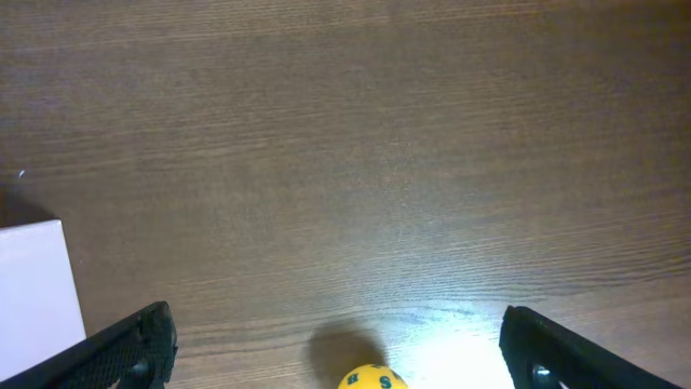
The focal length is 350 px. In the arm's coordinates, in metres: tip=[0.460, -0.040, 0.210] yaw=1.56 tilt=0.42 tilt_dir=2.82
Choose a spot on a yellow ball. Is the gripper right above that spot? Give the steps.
Yellow ball: pixel (368, 372)
Going straight down, the gripper lands at: (310, 225)
Error right in the image ~ 0.048 m
Error up in the image ~ -0.120 m
Image right, in the arm's axes = (cos(yaw), sin(yaw)) = (cos(1.56), sin(1.56)) = (0.011, 1.000)
Image up, in the arm's axes = (-sin(yaw), cos(yaw)) = (-1.000, 0.011)
Move = error right * image right + error up * image up = 0.048 * (0.011, 1.000) + (-0.120) * (-1.000, 0.011) = (0.121, 0.047) m
Goal = tip + move = (0.460, -0.040) + (0.121, 0.047) = (0.581, 0.007) m
Distance to move = sqrt(0.121**2 + 0.047**2) = 0.130 m
Lined up (within 0.02 m)? 0.130 >= 0.02, so no
